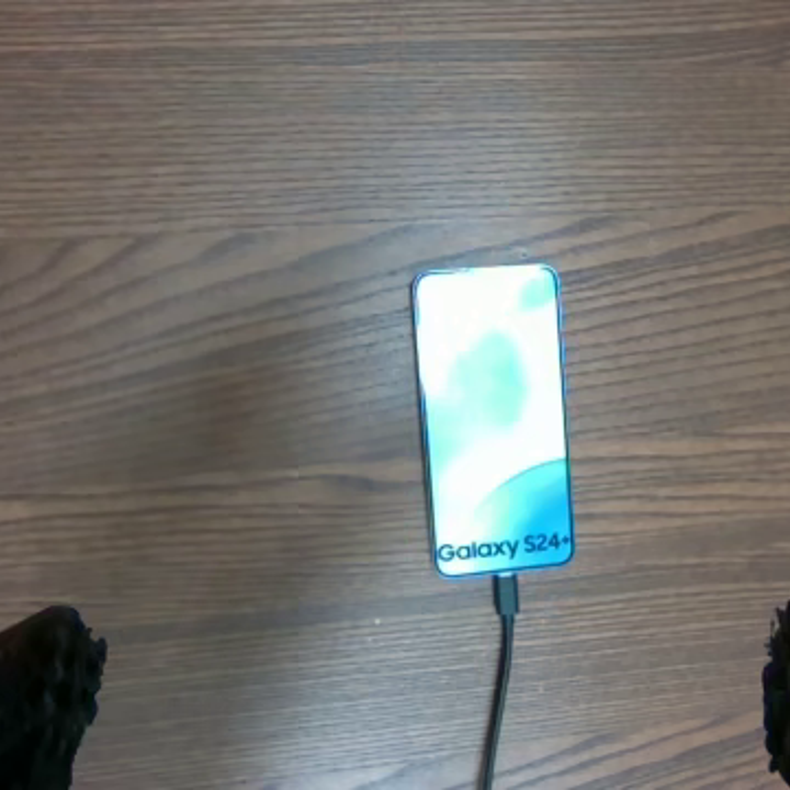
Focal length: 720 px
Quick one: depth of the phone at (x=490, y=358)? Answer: 0.367 m from the camera.
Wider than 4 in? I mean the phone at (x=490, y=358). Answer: No.
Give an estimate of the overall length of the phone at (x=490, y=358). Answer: 0.157 m.
